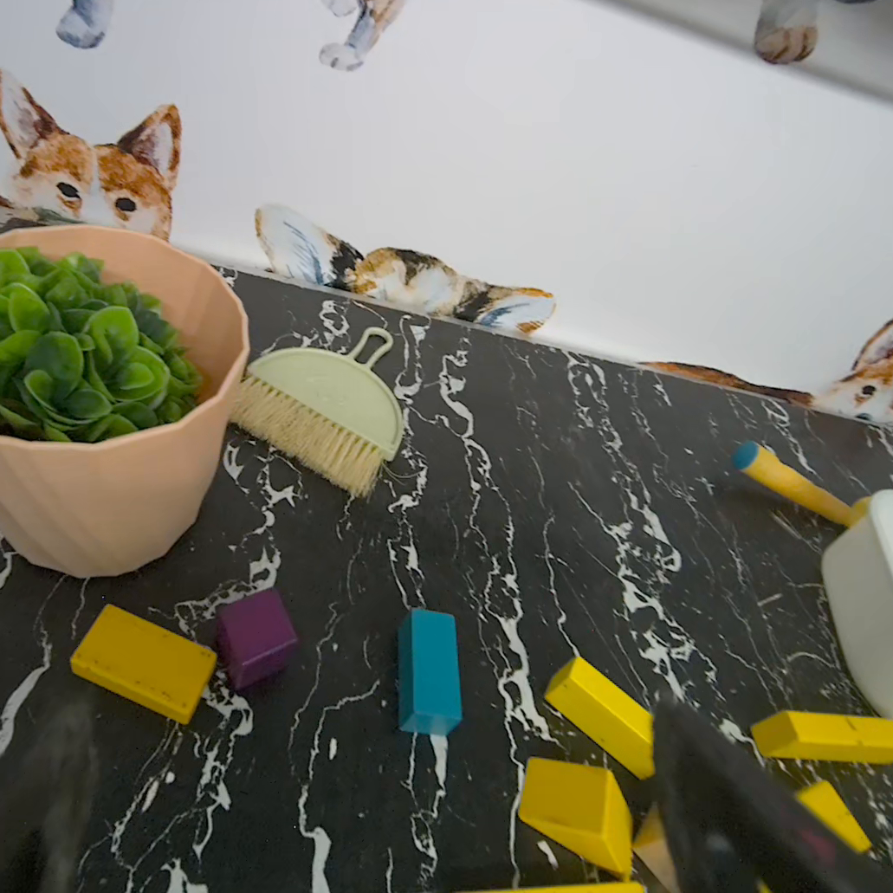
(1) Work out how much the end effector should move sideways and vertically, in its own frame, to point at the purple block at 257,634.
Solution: Left 5.6 centimetres; down 12.7 centimetres
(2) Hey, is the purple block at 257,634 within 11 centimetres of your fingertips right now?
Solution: No
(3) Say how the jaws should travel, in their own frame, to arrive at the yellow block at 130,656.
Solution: Left 11.4 centimetres; down 13.1 centimetres; forward 13.1 centimetres
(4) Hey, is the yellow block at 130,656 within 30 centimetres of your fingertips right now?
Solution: Yes
